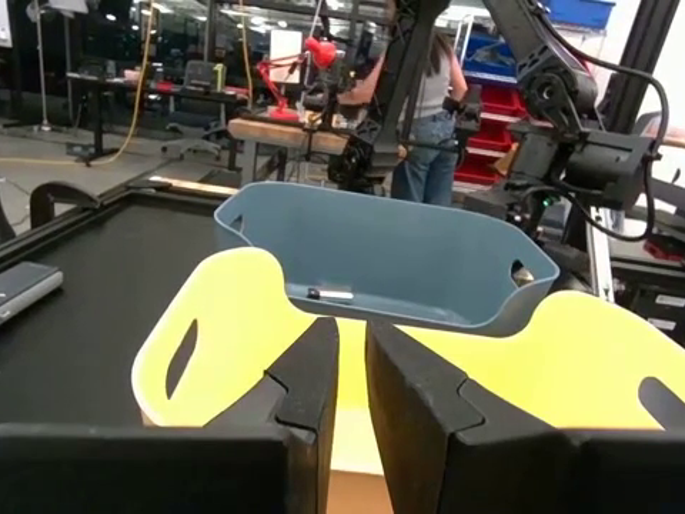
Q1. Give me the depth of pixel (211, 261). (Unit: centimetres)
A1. 25.8 centimetres

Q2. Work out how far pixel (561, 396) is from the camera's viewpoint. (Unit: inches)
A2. 12.5 inches

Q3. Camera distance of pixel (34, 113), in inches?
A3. 138.9 inches

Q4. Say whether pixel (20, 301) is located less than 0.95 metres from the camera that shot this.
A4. Yep

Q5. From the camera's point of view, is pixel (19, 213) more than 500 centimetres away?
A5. Nope

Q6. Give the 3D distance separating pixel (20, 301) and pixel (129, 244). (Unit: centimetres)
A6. 20.7 centimetres

